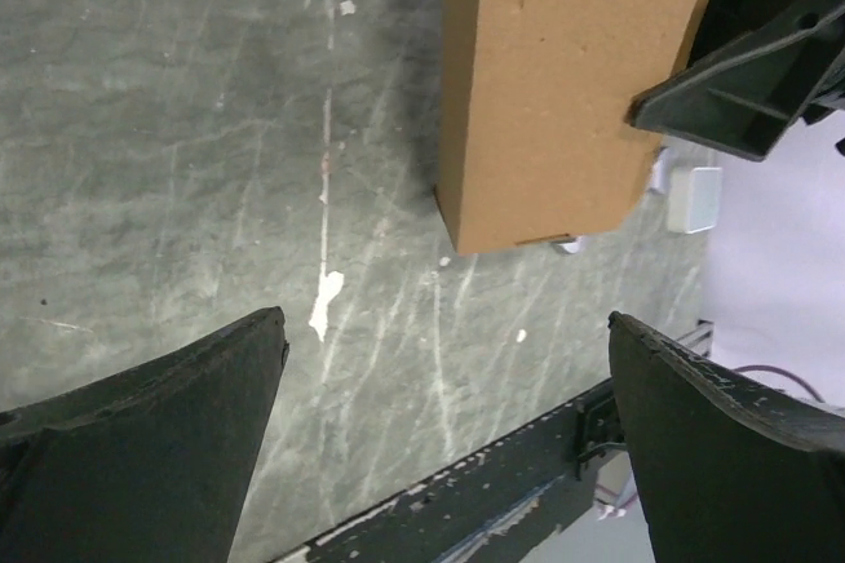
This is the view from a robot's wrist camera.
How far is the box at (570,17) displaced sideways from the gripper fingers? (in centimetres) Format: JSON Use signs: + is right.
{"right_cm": 4.2}
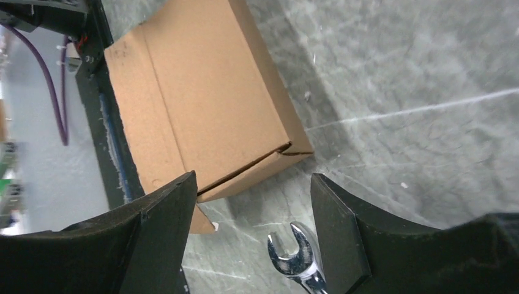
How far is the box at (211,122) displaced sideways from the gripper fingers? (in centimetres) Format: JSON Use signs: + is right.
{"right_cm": -3.5}
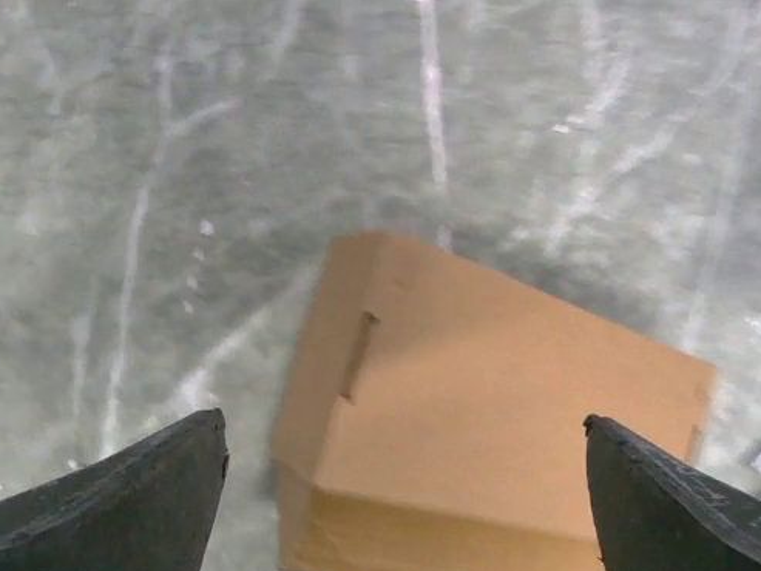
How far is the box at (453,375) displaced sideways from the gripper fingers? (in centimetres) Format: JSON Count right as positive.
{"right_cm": 1.4}
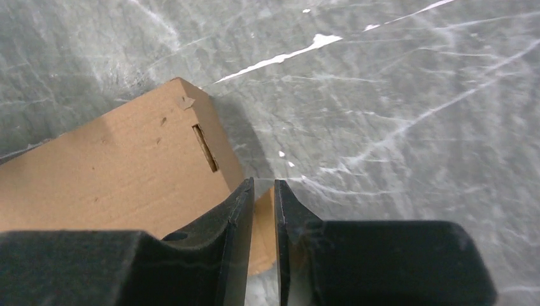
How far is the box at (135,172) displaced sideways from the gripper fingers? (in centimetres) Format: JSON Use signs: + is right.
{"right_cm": -7.6}
